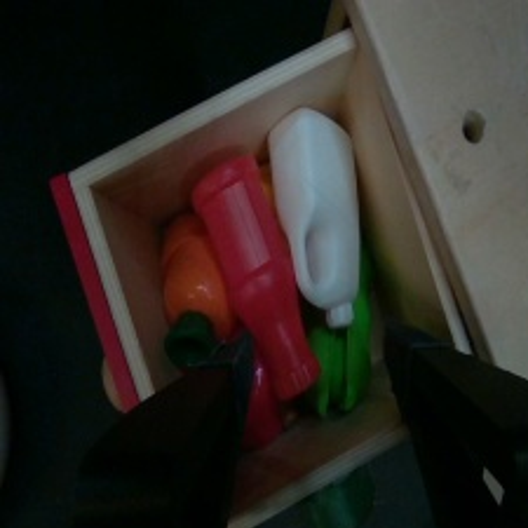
Input: hey, in this photo is the ketchup on the left or right side of the white bottle?
Output: Left
Input: Taking the red-walled wooden crate @ 90,259 as the fixed target, in which direction, right or left, must the ketchup travel within the frame?
Output: Left
Input: Can you confirm whether the ketchup is wider than 2 inches? True or false?
Output: False
